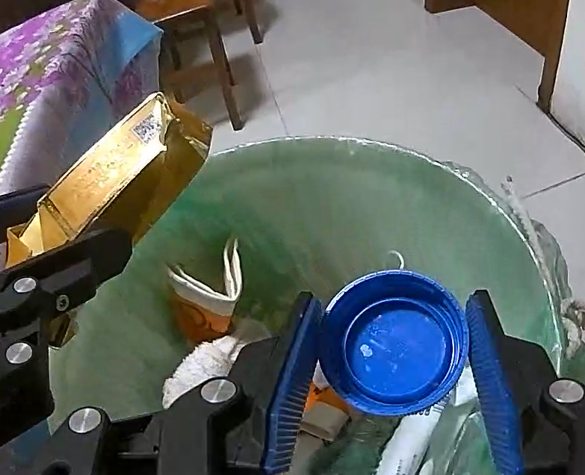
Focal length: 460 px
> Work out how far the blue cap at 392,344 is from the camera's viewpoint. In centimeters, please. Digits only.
11.8
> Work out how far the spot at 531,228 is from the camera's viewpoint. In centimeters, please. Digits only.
20.4
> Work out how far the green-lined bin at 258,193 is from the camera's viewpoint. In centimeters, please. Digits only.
28.5
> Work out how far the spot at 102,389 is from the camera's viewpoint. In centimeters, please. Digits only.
23.2
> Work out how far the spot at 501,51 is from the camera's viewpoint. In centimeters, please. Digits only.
151.9
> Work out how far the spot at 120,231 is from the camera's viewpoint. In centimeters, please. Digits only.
15.1
